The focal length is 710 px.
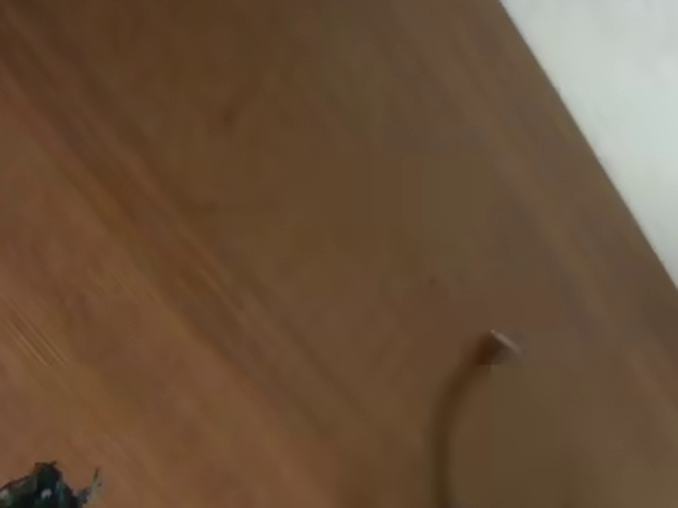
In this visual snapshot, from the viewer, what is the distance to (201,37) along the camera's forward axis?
385 mm

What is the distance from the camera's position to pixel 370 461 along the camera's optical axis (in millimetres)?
364

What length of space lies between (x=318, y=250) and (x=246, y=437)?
11.0 centimetres

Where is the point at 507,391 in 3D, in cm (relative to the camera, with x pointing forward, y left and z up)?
(44.9, -11.0, -9.0)

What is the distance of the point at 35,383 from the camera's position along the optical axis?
11.07 inches

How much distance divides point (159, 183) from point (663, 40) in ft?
1.397

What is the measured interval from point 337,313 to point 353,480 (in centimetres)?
8.7

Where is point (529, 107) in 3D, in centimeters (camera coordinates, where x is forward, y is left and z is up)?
(57.6, -15.9, 12.2)

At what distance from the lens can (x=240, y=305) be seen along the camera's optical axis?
348 mm

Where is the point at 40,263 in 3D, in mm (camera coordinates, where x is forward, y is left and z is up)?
(296, 118, -4)

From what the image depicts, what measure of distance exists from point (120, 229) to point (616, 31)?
440 millimetres

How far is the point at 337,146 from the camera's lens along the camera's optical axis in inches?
16.68

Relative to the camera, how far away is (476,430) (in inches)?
16.56

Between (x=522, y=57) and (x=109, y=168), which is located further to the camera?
(x=522, y=57)

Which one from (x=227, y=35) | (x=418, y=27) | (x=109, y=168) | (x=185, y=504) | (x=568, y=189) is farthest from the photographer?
(x=568, y=189)

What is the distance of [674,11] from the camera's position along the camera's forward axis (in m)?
0.531

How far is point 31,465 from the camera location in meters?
0.271

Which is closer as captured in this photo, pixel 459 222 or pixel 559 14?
pixel 459 222

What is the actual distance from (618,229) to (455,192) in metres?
0.217

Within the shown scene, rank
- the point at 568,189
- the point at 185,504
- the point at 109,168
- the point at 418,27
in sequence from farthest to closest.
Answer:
the point at 568,189
the point at 418,27
the point at 109,168
the point at 185,504

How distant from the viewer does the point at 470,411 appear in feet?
1.384

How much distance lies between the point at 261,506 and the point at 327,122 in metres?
0.219

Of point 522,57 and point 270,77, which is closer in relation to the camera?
point 270,77
